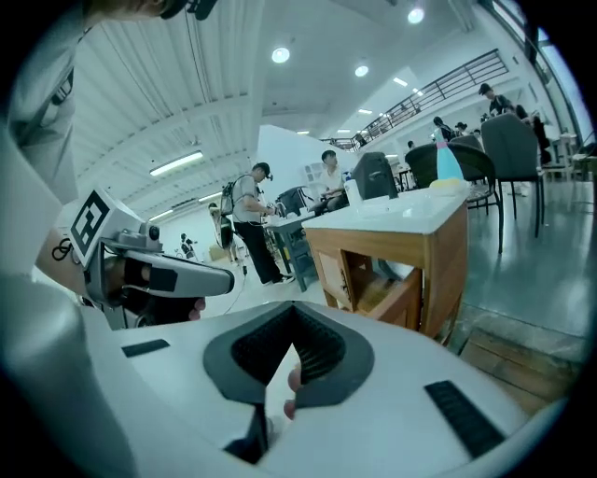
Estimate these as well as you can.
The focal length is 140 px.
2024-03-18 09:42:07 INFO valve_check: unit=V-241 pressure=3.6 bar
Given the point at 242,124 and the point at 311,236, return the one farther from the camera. point at 242,124
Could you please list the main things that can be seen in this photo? There are gripper parts, a wooden cabinet with a pale top, a spray bottle, chairs, tables, several people, ceiling lights and a railing.
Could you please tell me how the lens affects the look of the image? Strong fisheye distortion with dark corners.
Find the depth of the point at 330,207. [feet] 5.5
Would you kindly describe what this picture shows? A wide-angle view from a gripper shows a large, bright indoor space where people are standing and sitting among furniture and equipment.
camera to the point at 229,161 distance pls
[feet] 11.1
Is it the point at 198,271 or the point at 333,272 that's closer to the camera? point at 198,271
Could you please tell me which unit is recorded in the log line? The unit recorded in the log line is V-241.
